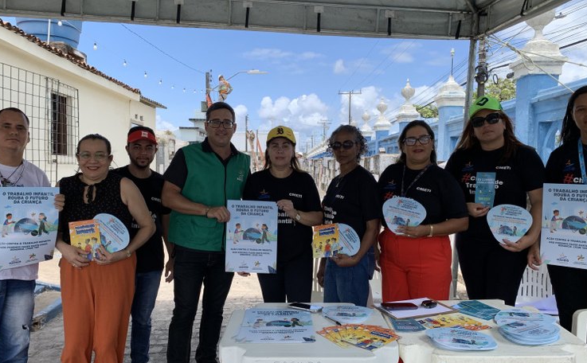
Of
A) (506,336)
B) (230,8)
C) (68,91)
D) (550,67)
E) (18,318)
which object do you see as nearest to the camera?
(506,336)

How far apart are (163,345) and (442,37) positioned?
4192mm

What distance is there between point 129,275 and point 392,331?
1.79 m

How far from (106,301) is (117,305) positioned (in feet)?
0.27

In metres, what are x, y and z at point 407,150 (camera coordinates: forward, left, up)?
(2.89, -0.80, 0.22)

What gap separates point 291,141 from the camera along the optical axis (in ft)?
10.0

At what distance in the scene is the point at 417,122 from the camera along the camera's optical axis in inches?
113

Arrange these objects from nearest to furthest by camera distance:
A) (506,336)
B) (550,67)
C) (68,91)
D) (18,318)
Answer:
(506,336) → (18,318) → (550,67) → (68,91)

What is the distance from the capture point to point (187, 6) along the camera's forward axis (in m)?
3.77

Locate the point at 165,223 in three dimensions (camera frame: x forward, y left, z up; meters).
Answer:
(3.44, 1.08, -0.35)

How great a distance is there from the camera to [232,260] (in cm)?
280

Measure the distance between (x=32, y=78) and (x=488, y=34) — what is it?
26.7 ft

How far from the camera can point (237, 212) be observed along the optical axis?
281 centimetres

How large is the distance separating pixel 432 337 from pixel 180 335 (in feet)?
6.70

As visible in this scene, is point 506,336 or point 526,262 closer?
point 506,336

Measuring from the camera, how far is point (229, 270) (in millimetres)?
2833

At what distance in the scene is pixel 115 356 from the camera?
2692mm

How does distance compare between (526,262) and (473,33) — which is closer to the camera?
(526,262)

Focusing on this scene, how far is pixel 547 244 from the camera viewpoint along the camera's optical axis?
8.96 feet

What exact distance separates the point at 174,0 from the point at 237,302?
151 inches

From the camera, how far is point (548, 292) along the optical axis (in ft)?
14.0

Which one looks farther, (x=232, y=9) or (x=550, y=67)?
(x=550, y=67)

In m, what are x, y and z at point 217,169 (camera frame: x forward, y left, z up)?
(3.10, 0.58, 0.09)
